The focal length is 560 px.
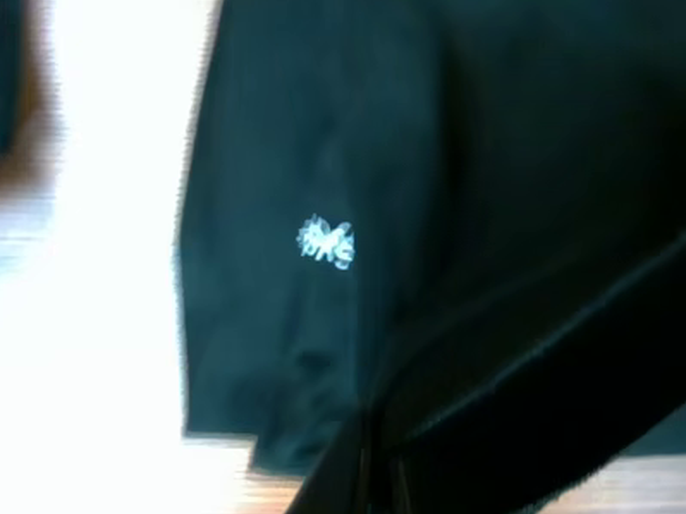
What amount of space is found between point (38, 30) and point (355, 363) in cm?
16.1

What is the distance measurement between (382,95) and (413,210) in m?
0.043

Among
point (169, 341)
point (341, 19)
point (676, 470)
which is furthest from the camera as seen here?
point (676, 470)

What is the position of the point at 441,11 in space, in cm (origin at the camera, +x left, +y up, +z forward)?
(-3.4, 8.4, 18.4)

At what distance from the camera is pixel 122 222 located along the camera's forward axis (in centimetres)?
22.3

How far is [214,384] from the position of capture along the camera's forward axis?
0.242m

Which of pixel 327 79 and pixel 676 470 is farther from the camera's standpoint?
pixel 676 470

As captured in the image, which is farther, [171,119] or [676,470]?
[676,470]

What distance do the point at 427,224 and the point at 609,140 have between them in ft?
0.248

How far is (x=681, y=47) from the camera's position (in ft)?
0.609

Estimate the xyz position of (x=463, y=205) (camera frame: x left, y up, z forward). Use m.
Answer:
(-0.045, 0.019, 0.206)

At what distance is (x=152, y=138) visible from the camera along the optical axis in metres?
0.207

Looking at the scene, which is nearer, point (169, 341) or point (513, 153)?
point (513, 153)

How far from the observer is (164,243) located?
227mm

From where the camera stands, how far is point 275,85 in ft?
0.635

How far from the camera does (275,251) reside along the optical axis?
8.44 inches

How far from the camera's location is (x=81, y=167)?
21.3 cm

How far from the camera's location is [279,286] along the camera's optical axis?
0.719ft

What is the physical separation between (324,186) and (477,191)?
0.057 meters

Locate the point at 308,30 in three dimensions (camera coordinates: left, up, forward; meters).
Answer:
(0.011, 0.076, 0.186)

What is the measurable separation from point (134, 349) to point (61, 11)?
0.138 metres

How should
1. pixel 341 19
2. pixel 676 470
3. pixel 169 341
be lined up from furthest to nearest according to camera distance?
1. pixel 676 470
2. pixel 169 341
3. pixel 341 19

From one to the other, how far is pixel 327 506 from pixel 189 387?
19.6 centimetres
